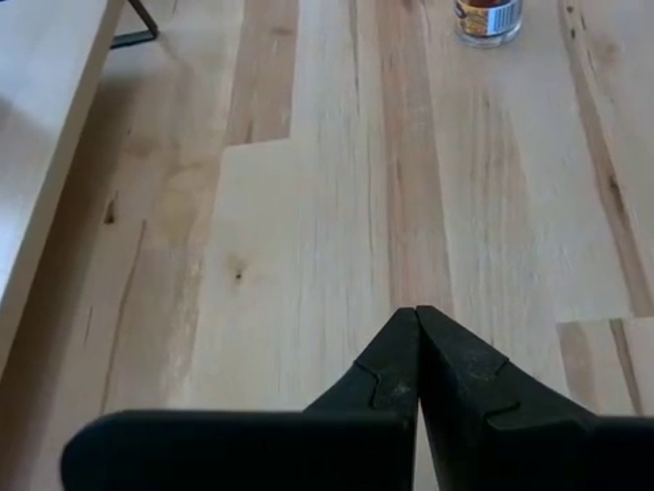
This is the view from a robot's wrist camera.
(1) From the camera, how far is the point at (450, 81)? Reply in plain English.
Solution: In this image, the depth of the point at (450, 81) is roughly 26.1 cm.
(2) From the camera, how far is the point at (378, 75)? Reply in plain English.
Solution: In this image, the depth of the point at (378, 75) is roughly 27.8 cm.
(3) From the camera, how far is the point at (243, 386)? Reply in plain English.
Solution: In this image, the depth of the point at (243, 386) is roughly 21.4 cm.
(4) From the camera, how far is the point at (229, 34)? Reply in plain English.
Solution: In this image, the depth of the point at (229, 34) is roughly 33.4 cm.
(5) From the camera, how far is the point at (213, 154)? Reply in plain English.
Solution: In this image, the depth of the point at (213, 154) is roughly 28.5 cm.
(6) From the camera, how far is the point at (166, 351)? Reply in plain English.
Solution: In this image, the depth of the point at (166, 351) is roughly 23.4 cm.
